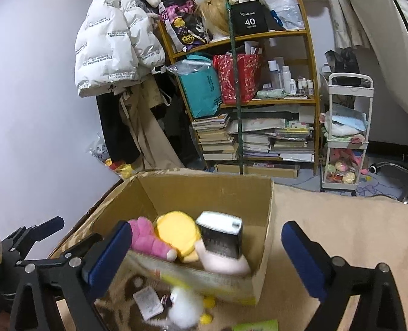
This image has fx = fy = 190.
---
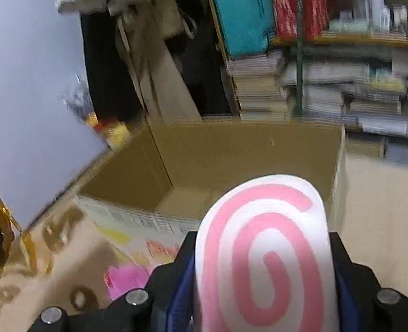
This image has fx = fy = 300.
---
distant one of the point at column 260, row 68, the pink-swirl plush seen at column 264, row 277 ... the point at column 260, row 68
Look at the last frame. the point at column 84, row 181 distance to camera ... 0.308 meters
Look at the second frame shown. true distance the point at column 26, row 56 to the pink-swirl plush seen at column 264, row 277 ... 1.295 meters
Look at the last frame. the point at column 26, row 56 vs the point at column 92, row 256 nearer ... the point at column 92, row 256
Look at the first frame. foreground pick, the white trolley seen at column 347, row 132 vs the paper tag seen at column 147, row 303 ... the paper tag
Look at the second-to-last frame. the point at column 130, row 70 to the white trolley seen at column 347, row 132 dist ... 0.944 meters
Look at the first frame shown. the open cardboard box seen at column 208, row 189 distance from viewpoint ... 0.291 meters
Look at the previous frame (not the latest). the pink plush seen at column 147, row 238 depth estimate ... 0.262 meters
